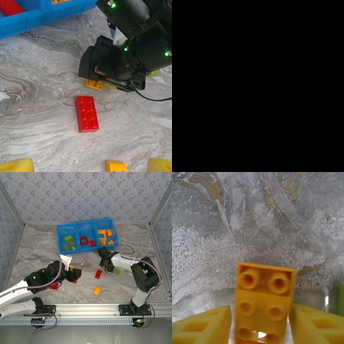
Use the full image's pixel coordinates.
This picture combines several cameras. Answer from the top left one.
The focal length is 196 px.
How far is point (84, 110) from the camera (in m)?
0.348
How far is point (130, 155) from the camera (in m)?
0.363
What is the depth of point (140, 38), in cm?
24.9
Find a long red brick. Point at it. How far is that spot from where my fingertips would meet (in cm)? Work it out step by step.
Where the fingertips would meet: pixel (90, 169), depth ~ 9.3 cm
Long red brick: pixel (87, 114), depth ~ 34.7 cm
Ahead = object depth - fingertip depth = 34.7 - 9.3 = 25.4 cm
Right of the fingertips ~ -0.1 cm
Down from the fingertips ~ -0.2 cm
Straight-line distance = sqrt(ahead**2 + right**2 + down**2) = sqrt(25.4**2 + (-0.1)**2 + (-0.2)**2) = 25.4 cm
